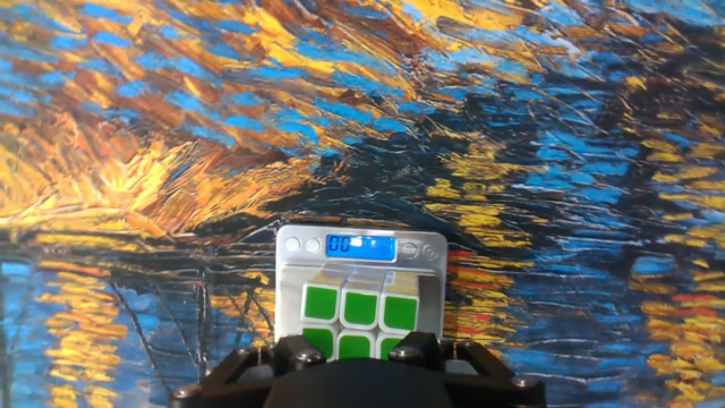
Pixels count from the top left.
Point (445, 311) lies at roughly 0.324 meters from the camera.
From the viewpoint of this photo, point (596, 368) is 0.319 meters away.
As the crow flies, point (596, 368) to point (706, 383) is 0.067 meters.
The camera is separated from point (560, 345) by 0.320 meters.
